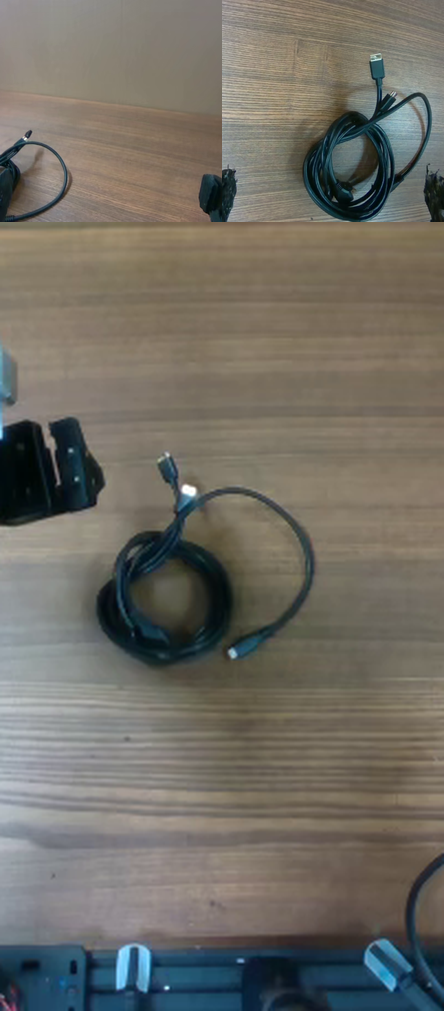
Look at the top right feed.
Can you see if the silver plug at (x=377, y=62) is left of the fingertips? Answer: no
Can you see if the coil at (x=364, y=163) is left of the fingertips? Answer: no
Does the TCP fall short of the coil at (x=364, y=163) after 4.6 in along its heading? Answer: yes
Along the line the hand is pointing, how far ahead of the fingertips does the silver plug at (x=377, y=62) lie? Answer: 0.151 m or so.
